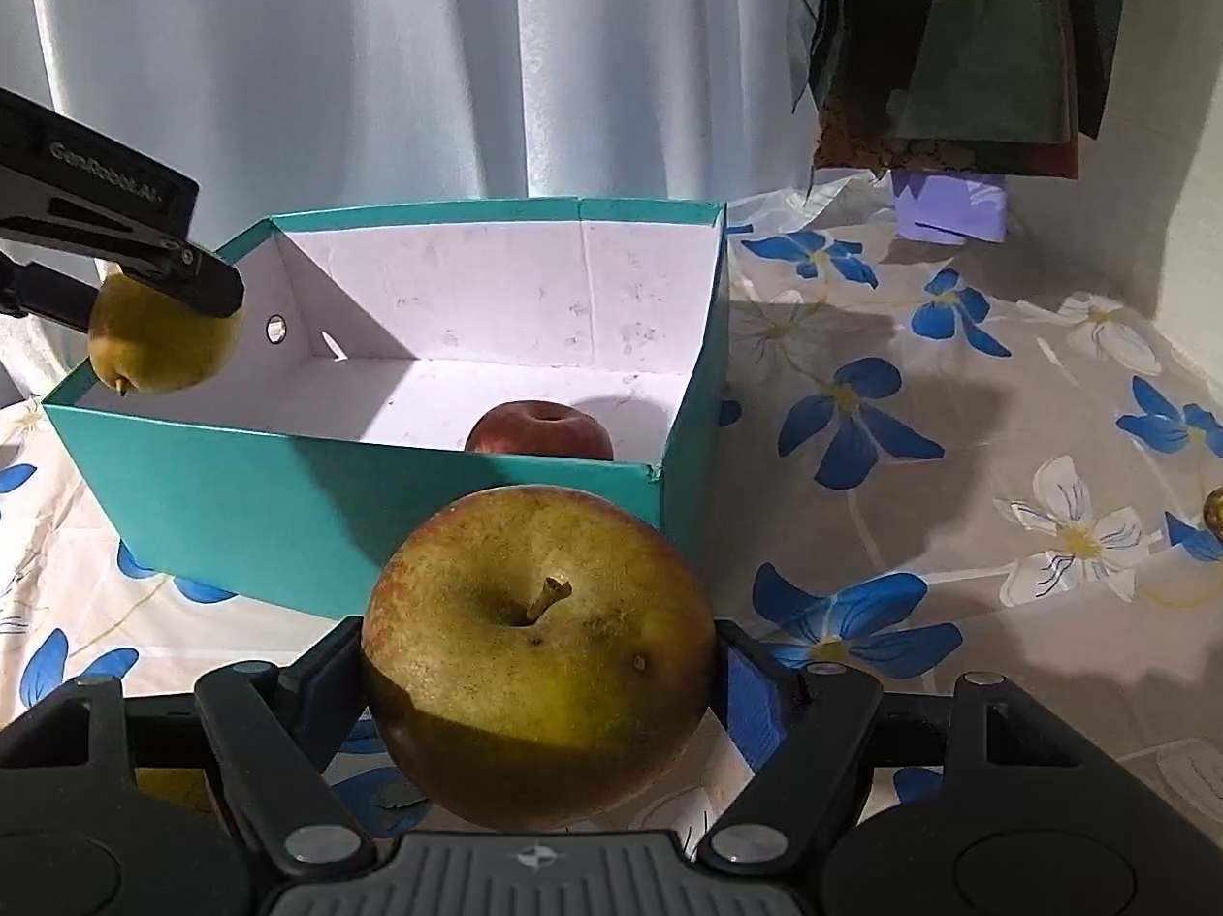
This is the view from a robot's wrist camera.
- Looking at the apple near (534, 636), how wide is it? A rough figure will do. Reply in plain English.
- Width-wise, the apple near (534, 636) comes in at 59 millimetres.
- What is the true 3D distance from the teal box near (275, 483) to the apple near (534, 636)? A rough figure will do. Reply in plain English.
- Measured in 3D, the distance from the teal box near (275, 483) to the apple near (534, 636) is 168 millimetres.
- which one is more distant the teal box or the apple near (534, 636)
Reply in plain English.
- Between the teal box and the apple near (534, 636), the one lying at greater depth is the teal box.
